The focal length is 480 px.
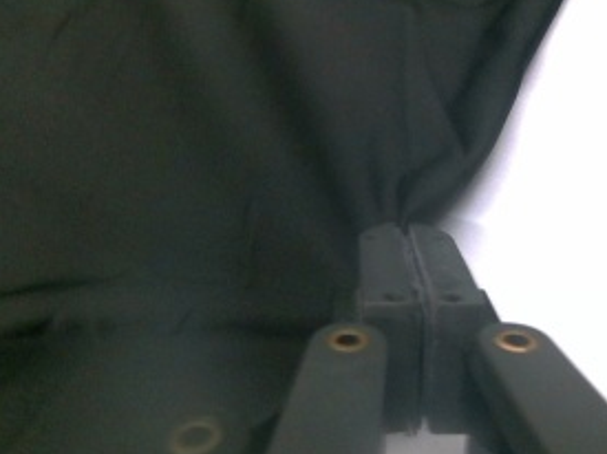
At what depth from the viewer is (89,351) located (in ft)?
0.474

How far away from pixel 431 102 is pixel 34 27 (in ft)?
0.474

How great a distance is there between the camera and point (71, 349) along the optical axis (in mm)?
146

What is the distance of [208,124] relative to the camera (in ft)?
0.535

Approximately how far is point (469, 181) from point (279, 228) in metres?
0.057

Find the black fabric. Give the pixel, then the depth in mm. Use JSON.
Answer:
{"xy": [168, 135], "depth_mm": 167}

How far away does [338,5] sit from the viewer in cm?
15.8

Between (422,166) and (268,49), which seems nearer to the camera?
(422,166)

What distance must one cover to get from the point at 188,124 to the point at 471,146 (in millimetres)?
92

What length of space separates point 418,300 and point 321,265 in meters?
0.063

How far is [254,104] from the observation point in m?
0.158

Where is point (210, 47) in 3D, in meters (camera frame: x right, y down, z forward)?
(-0.030, -0.060, 0.164)

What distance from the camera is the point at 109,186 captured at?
6.53 inches

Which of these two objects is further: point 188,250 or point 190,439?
point 188,250

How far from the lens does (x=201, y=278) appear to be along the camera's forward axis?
0.489 ft

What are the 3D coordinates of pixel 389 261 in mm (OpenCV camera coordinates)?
(16, 6, 88)

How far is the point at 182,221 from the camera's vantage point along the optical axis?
158 millimetres

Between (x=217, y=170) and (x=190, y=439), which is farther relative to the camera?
(x=217, y=170)
